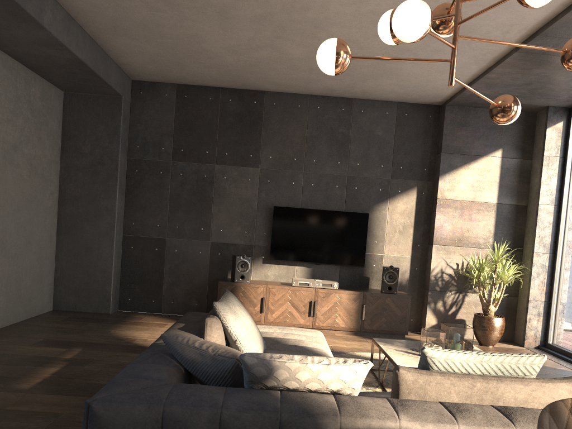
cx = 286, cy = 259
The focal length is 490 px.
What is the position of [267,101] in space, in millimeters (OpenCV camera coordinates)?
(-247, -2088, 6505)

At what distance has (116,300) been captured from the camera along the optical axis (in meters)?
6.51

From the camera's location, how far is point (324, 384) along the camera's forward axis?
1.92 m

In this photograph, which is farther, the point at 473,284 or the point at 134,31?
the point at 473,284

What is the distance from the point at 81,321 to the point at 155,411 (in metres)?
4.48

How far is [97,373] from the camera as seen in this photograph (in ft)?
12.6

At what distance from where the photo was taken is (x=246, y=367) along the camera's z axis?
1.90 meters

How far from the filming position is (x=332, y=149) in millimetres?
6552

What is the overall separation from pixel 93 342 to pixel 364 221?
3.64 meters

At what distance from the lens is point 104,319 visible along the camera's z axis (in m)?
5.96

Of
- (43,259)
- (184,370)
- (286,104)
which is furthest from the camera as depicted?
(286,104)

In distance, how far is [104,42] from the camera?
5.17 metres

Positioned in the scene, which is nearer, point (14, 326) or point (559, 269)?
point (14, 326)

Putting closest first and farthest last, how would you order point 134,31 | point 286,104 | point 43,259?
point 134,31
point 43,259
point 286,104

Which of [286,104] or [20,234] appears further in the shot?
[286,104]

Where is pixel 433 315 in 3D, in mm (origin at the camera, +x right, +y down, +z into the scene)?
(1941, 733, 6505)

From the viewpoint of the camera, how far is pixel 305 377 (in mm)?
1911

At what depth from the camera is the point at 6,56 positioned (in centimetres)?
486

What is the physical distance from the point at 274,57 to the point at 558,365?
4.52m

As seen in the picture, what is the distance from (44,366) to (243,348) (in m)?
1.95

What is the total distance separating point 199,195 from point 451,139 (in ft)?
11.1

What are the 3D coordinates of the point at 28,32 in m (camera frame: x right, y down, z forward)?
(-2.22, -1.95, 4.24)

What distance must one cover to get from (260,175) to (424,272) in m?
2.57
